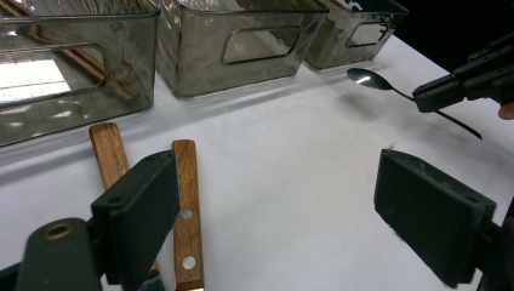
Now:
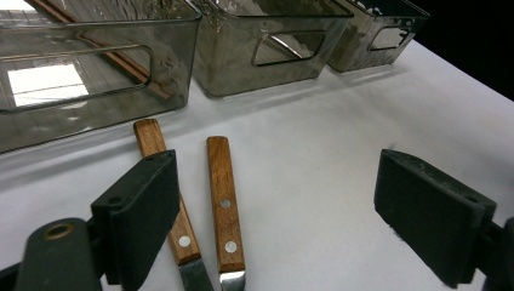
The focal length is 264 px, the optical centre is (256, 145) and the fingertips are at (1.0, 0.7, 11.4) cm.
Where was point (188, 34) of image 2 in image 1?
[147, 30]
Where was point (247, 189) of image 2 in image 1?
[214, 197]
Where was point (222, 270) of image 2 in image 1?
[177, 289]
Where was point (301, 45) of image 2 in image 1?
[278, 41]
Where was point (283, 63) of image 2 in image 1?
[256, 61]
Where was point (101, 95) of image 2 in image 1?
[54, 96]
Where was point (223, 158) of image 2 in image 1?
[188, 163]
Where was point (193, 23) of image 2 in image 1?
[151, 19]
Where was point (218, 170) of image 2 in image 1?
[182, 177]
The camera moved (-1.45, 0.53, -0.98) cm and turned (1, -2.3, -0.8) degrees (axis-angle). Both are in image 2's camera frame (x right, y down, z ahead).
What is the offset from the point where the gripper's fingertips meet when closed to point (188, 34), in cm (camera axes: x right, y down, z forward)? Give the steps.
In image 1: (147, 30)
Lens distortion: small
Without the rotation = (147, 30) rotated by (-1, 2.3, 0.8) degrees = (161, 36)
Parallax in x = 161 − 188 = -27 px
Pixels from centre = 161 − 256 = -95 px
Depth = (focal length × move right − pixels from centre × move ahead) ÷ parallax = (264 × (-1.45) − (-95) × (-0.98)) ÷ (-27) = (-382.8 − 93.1) ÷ (-27) = -475.9 ÷ (-27) = 17.6 cm
Right of the camera = (x − centre x) × depth ÷ focal length = (188 − 256) × 17.6 ÷ 264 = -4.5 cm
Down from the camera = (y − centre y) × depth ÷ focal length = (34 − 145) × 17.6 ÷ 264 = -7.4 cm
Offset = (right, down, depth) − fingertips = (-4.5, -7.4, 17.6) − (1.0, 0.7, 11.4) = (-5.5, -8.1, 6.2) cm
Is that point where the fingertips would close? no
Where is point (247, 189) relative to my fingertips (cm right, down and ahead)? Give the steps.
In image 1: (214, 197)
Lens distortion: small
Without the rotation = (214, 197) rotated by (-1, 2.3, 0.8) degrees = (224, 201)
Parallax in x = 224 − 247 = -23 px
Pixels from centre = 224 − 256 = -32 px
Depth = (focal length × move right − pixels from centre × move ahead) ÷ parallax = (264 × (-1.45) − (-32) × (-0.98)) ÷ (-23) = (-382.8 − 31.36) ÷ (-23) = -414.16 ÷ (-23) = 18.0 cm
Right of the camera = (x − centre x) × depth ÷ focal length = (247 − 256) × 18.0 ÷ 264 = -0.6 cm
Down from the camera = (y − centre y) × depth ÷ focal length = (189 − 145) × 18.0 ÷ 264 = 3.0 cm
Offset = (right, down, depth) − fingertips = (-0.6, 3.0, 18.0) − (1.0, 0.7, 11.4) = (-1.6, 2.3, 6.6) cm
Is that point where the fingertips would close? no
